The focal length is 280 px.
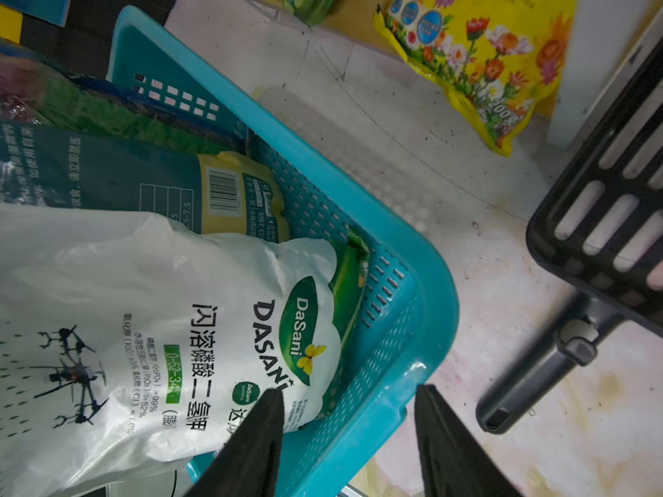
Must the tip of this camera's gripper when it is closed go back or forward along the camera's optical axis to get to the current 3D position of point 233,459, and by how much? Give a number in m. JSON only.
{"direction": "back", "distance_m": 0.030}

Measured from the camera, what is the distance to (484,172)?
18.3cm

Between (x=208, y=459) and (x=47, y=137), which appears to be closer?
(x=47, y=137)

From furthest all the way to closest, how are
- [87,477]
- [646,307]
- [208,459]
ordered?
[208,459], [87,477], [646,307]

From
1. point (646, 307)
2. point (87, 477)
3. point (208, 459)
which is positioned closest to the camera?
point (646, 307)

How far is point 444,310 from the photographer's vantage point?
0.341 feet

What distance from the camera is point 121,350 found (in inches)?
6.02

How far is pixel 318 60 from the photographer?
0.837ft

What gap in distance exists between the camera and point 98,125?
219mm

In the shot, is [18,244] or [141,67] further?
[141,67]

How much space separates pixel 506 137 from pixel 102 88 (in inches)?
11.84

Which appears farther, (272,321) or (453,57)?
(272,321)

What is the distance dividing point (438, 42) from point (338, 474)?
0.716 feet

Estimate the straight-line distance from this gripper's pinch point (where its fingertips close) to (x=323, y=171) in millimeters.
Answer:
91

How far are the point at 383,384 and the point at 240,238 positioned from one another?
12.2 centimetres

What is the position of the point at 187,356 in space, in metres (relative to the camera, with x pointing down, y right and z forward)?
(0.058, -0.082, 0.166)

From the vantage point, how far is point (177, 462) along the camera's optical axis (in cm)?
19.1

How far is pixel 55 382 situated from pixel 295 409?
13.0 cm

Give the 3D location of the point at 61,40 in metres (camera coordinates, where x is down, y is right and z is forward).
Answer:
(-0.237, -0.330, 0.354)

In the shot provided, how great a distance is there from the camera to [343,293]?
204 millimetres

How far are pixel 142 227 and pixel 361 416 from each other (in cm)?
15.0

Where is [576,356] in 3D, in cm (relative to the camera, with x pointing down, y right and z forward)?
(5.0, 12.3, 13.3)

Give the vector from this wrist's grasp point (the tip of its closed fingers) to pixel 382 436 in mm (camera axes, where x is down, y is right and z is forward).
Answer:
(30, 17, 29)

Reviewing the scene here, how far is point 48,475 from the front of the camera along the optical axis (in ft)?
0.463

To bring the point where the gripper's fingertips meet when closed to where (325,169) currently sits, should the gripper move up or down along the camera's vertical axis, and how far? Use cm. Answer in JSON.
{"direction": "up", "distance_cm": 8.4}

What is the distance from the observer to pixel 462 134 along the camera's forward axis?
18.9cm

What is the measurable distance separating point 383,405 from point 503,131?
0.456 feet
